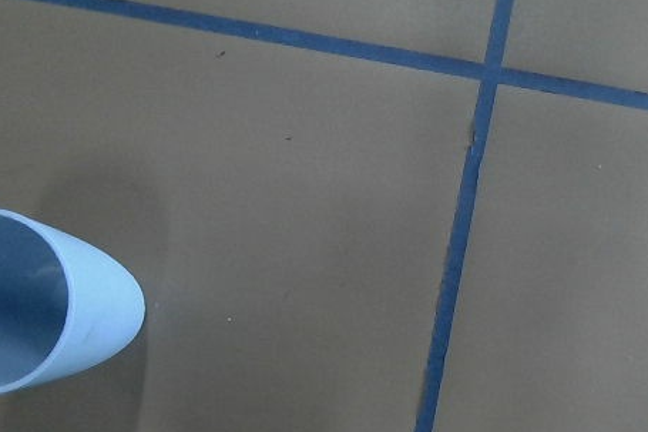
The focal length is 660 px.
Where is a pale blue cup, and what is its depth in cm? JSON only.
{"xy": [44, 307], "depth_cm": 37.4}
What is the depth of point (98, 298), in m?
0.309
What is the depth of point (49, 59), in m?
0.390
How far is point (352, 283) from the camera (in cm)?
38.3
